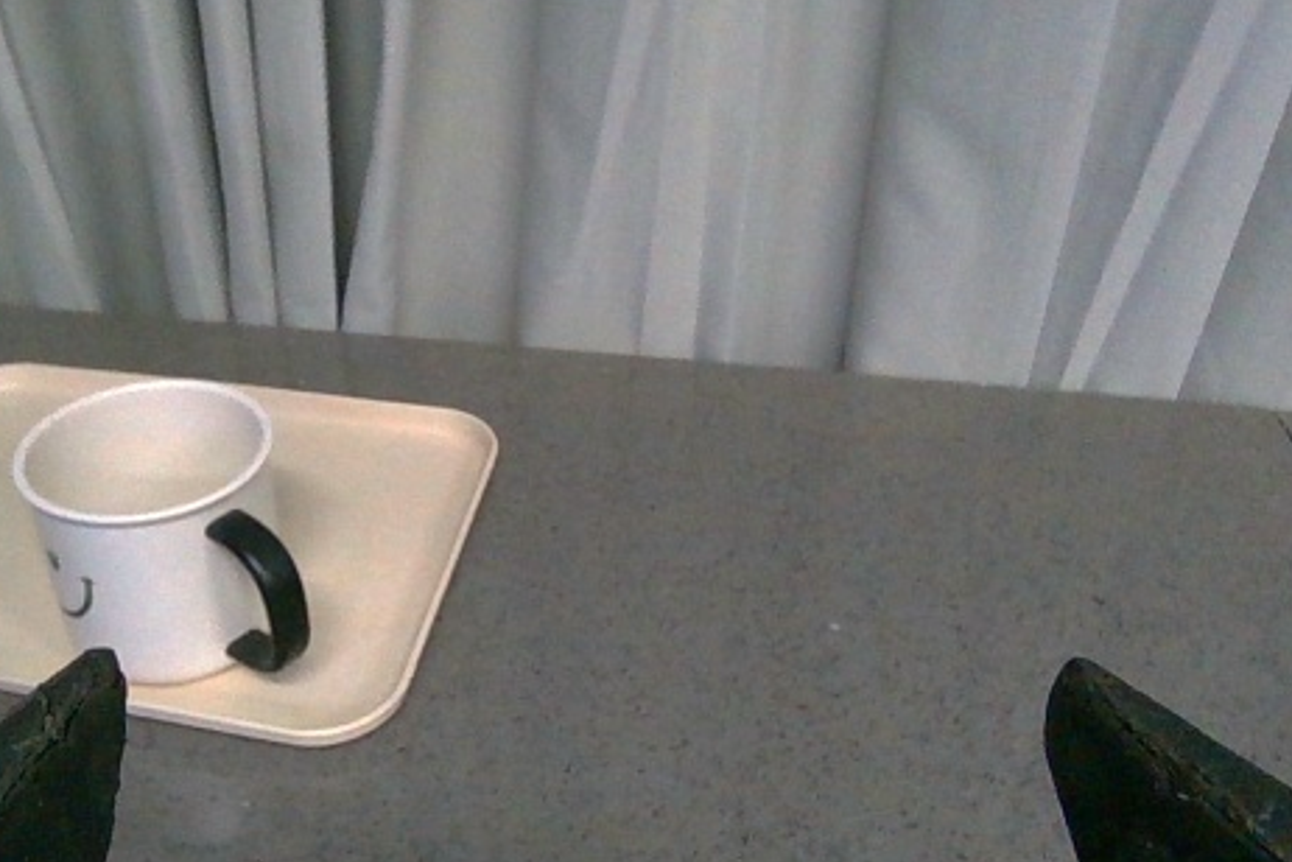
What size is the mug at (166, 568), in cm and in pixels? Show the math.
Physical size ≈ 11.9 cm
Edges: (129, 385), (188, 678)
Size in pixels = √((188 - 129)² + (678 - 385)²) = 299 px
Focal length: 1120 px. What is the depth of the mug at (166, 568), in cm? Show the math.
Depth = focal length · physical size / size in pixels = 1120 · 11.9 / 299 = 44.6 cm
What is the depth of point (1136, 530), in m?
0.508
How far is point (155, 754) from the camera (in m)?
0.400
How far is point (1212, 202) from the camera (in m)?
0.522
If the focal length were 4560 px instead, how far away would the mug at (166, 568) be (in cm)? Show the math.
Depth = focal length · physical size / size in pixels = 4560 · 11.9 / 299 = 181.5 cm
